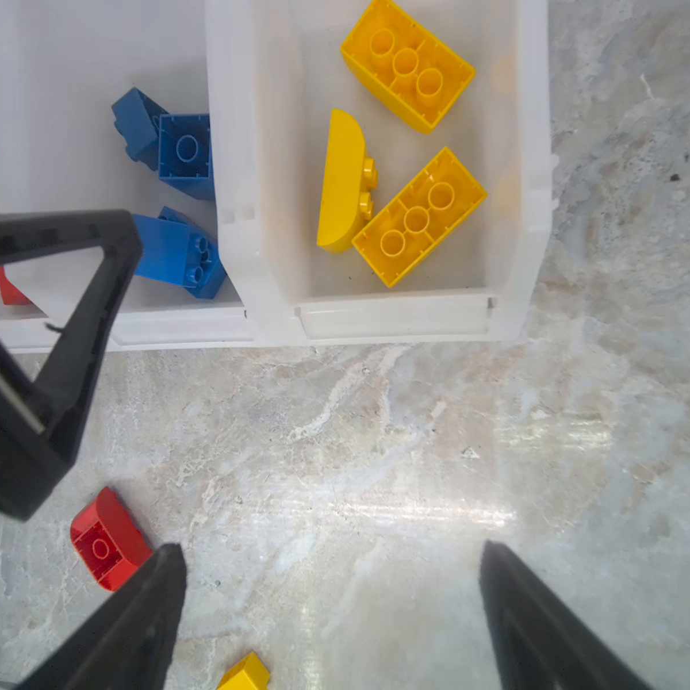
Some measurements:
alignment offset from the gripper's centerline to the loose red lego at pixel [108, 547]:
left by 6.3 inches and down by 5.8 inches
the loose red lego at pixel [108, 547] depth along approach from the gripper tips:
4.6 inches
